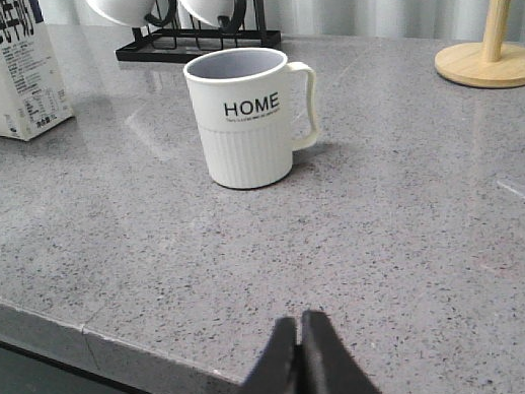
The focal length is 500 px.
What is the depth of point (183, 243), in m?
0.371
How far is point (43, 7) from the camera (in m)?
1.015
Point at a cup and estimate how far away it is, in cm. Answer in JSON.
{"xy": [237, 86], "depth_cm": 36.5}
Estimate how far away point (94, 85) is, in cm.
67.9
